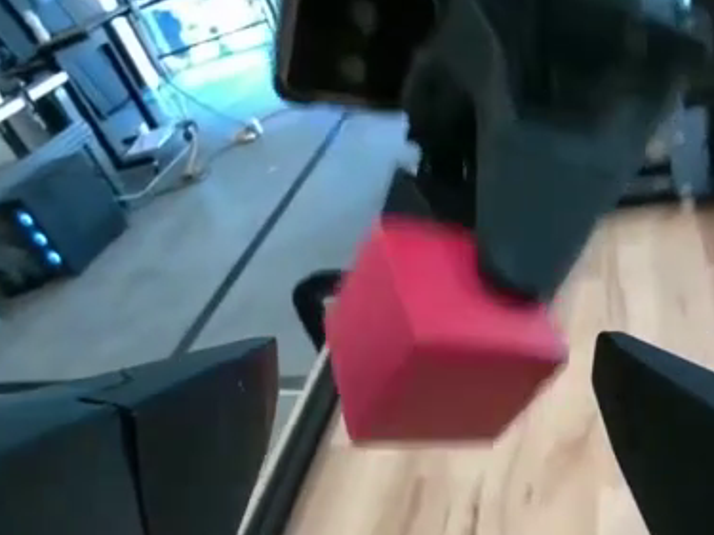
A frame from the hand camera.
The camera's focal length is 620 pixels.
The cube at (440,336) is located 1.6 centimeters from the end effector's fingertips.
